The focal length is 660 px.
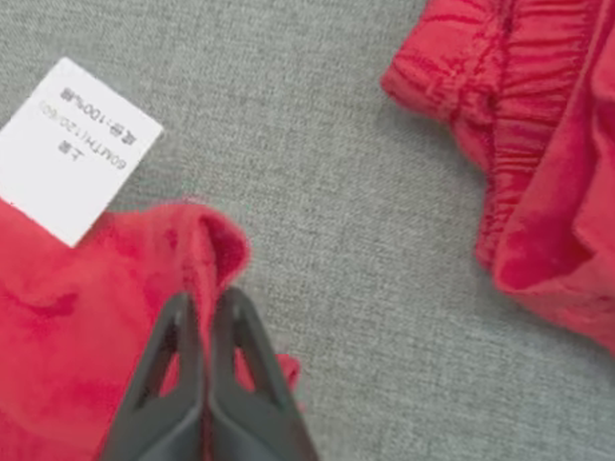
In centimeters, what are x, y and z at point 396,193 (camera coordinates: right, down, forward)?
(2.1, -0.9, 16.5)

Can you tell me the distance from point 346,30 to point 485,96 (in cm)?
4.9

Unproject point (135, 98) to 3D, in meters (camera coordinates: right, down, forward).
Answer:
(-0.044, -0.035, 0.167)

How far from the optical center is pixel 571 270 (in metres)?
0.134

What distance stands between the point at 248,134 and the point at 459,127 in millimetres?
49

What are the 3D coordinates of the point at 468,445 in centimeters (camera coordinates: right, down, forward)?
(3.4, 4.6, 14.7)

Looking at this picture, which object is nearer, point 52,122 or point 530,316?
point 52,122

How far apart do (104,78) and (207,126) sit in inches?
1.22

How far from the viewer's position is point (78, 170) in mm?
124

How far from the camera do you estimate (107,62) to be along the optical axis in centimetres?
17.0

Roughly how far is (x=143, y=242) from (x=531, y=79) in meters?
0.083

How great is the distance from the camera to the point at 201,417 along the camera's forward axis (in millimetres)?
76

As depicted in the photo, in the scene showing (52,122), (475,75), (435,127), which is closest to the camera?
(52,122)

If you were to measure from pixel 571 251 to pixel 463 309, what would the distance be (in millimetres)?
31

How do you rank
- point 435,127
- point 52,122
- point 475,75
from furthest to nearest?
point 435,127 → point 475,75 → point 52,122

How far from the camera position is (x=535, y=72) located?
140mm

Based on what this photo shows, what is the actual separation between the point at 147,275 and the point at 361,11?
0.101 meters

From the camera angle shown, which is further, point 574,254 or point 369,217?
point 369,217

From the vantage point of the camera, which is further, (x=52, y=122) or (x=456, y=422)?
(x=456, y=422)

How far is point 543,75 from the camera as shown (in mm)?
140

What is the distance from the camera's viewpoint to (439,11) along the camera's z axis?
0.484ft

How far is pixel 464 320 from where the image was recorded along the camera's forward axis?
15.6cm

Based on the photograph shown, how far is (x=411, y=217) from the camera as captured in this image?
16.3 cm
